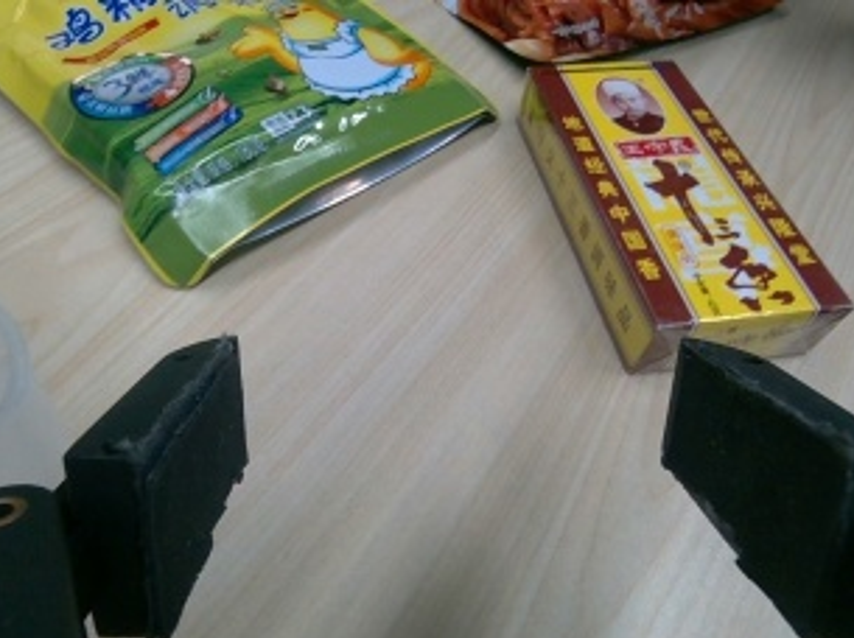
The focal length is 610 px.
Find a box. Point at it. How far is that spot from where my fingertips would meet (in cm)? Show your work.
Where the fingertips would meet: pixel (455, 376), depth: about 11.4 cm
Box: pixel (701, 267), depth: about 16.8 cm
Forward = object depth - fingertip depth = 16.8 - 11.4 = 5.4 cm
Right of the fingertips: about 7.3 cm
Down from the fingertips: about -2.7 cm
Distance = sqrt(forward^2 + right^2 + down^2) = sqrt(5.4^2 + 7.3^2 + (-2.7)^2) = 9.5 cm
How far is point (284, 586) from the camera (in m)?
0.14
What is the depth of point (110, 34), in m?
0.23
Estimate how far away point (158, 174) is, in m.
0.19
